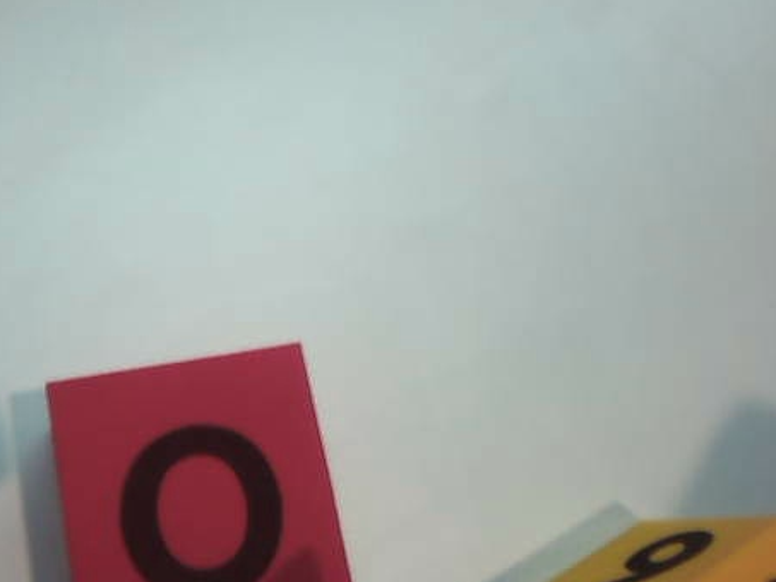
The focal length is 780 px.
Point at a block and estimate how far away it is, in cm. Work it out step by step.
Position in the image: (202, 531)
Endpoints: (65, 526), (330, 482)
Size in the image = √((330 - 65)² + (526 - 482)²) = 269 px
Real size ≈ 4.9 cm
Distance from the camera = focal length × real size / size in the image = 780 × 4.9 / 269 = 14.2 cm
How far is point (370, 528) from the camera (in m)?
0.200
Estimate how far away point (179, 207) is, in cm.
21.4
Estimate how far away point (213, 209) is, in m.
0.216
